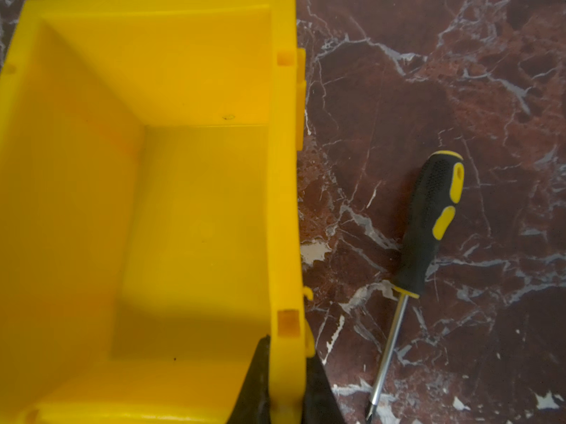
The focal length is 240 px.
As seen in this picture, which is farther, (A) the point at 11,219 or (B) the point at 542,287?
(B) the point at 542,287

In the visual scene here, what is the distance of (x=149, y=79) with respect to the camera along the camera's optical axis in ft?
0.433

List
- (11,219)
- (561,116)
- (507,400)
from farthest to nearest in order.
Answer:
(561,116) → (507,400) → (11,219)

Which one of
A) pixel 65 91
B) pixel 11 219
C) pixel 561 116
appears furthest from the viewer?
pixel 561 116

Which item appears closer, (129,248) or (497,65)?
(129,248)

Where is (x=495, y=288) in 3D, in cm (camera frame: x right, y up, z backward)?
(13.4, -4.5, -14.9)

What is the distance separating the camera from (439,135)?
16.6cm

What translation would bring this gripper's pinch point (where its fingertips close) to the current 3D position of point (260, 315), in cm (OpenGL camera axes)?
(-1.3, -0.9, -5.3)

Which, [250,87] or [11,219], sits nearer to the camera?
[11,219]

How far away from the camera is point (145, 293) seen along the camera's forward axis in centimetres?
14.6

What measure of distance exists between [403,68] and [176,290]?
0.701ft

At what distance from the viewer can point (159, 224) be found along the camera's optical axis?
0.156 meters

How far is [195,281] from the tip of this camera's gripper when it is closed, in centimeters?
7.9

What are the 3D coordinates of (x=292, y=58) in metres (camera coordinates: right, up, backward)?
(0.004, 0.056, -0.093)

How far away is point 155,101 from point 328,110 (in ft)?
0.376

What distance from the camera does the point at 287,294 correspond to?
0.241 ft

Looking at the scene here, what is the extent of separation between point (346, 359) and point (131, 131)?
0.192 m

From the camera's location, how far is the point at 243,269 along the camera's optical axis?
153 mm

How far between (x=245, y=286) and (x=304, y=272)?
0.039 metres

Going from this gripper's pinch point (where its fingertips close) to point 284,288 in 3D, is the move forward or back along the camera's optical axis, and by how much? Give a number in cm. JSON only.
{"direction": "back", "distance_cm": 2.0}

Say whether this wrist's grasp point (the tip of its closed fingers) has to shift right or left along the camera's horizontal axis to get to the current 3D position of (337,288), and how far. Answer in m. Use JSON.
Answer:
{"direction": "right", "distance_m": 0.036}

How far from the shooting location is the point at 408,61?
17.6 cm

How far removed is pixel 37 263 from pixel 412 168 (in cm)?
20.8

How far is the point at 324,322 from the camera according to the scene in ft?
0.495

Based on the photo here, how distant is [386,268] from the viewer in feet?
0.507

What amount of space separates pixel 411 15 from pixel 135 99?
0.673 feet

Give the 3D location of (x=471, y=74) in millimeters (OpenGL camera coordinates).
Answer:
(136, 93, -172)
